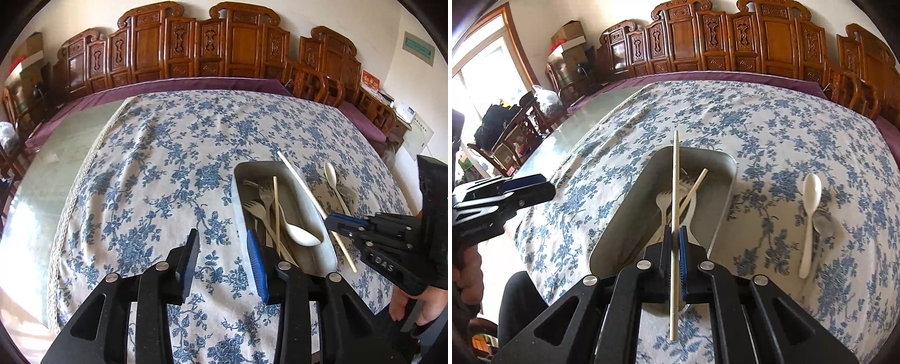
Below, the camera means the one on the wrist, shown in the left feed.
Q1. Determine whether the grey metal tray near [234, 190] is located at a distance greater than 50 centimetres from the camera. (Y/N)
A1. N

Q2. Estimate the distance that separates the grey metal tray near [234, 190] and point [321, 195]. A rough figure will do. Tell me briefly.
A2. Roughly 20 centimetres.

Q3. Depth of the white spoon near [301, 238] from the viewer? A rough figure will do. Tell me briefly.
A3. Roughly 22 centimetres.

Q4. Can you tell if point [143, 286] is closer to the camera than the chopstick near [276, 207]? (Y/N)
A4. Y

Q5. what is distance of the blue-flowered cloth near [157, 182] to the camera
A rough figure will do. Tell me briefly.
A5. Its depth is about 31 centimetres.

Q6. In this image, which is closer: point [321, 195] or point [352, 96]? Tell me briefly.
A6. Should be point [321, 195].

